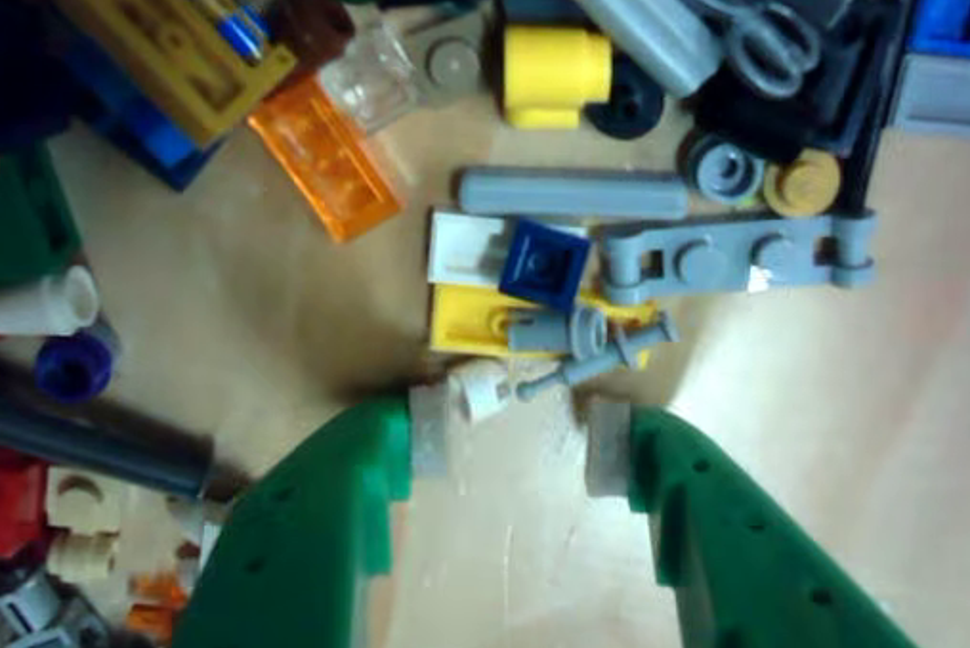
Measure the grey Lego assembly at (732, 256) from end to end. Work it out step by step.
True size ≈ 3.3 cm
Opposite edges: (602, 267), (867, 246)
Size in the image = sqrt((867 - 602)^2 + (267 - 246)^2) = 266 px
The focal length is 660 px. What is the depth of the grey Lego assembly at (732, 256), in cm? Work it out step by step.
Depth = focal length * true size / size in the image = 660 * 3.3 / 266 = 8.2 cm
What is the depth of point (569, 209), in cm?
8.3
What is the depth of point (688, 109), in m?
0.082
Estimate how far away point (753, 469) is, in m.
0.099
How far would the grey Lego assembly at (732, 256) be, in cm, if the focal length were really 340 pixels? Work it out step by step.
Depth = focal length * true size / size in the image = 340 * 3.3 / 266 = 4.2 cm
